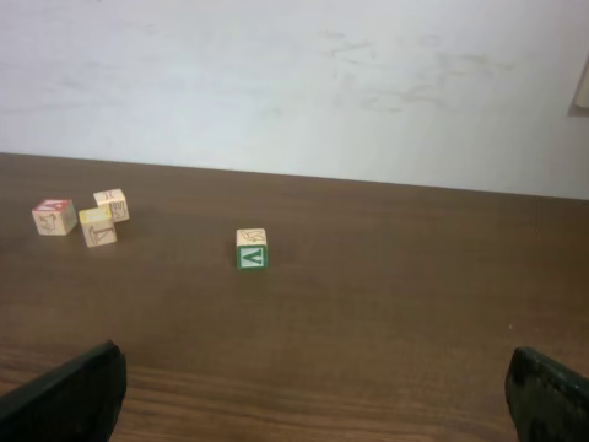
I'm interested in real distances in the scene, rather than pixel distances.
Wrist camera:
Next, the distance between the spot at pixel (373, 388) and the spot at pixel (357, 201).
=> ~307 millimeters
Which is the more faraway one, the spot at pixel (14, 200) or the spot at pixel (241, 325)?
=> the spot at pixel (14, 200)
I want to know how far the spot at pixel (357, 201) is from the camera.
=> ~557 millimeters
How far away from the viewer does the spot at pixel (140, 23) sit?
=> ~544 millimeters
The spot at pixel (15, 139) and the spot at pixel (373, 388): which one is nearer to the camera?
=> the spot at pixel (373, 388)
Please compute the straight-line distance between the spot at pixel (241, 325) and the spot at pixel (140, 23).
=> ~439 millimeters
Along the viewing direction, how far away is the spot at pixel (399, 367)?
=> ~309 millimeters
